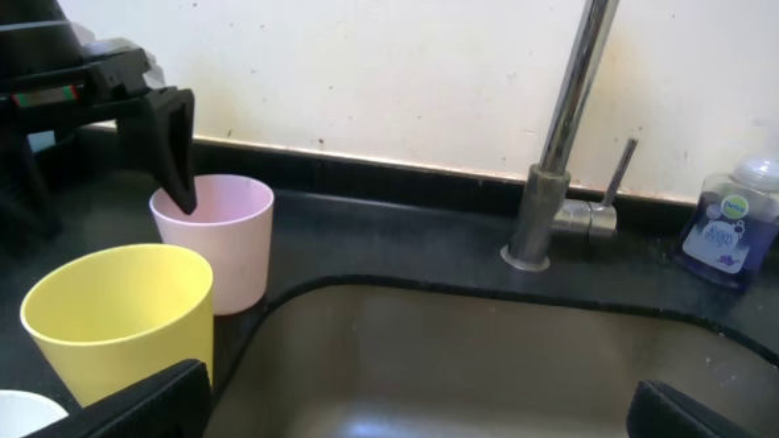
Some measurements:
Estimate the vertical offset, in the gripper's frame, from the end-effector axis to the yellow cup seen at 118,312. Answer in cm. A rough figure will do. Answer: Shift 7 cm down.
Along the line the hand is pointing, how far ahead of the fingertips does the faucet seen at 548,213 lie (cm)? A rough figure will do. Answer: 27 cm in the pointing direction.
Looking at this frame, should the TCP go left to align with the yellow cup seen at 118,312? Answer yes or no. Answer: Yes
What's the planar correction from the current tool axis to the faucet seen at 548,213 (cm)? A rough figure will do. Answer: The in-plane displacement from the gripper axis to the faucet seen at 548,213 amounts to 11 cm right and 8 cm down.
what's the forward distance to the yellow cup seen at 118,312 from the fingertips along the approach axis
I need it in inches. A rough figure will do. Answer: 4 in more.
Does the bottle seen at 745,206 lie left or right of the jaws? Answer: My answer: right.
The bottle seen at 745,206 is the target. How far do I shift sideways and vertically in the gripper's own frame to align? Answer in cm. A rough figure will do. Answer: It's 29 cm right and 8 cm down in the gripper's frame.
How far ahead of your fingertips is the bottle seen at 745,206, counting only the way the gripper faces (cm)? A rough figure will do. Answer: 30 cm or so.
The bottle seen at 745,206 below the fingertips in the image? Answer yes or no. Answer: No.
